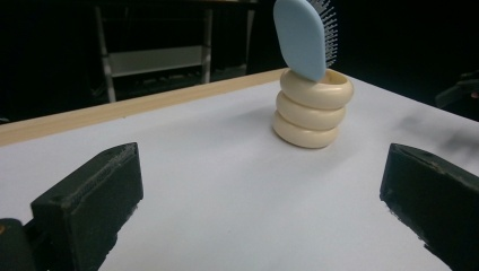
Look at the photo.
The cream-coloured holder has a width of 9.7 centimeters.
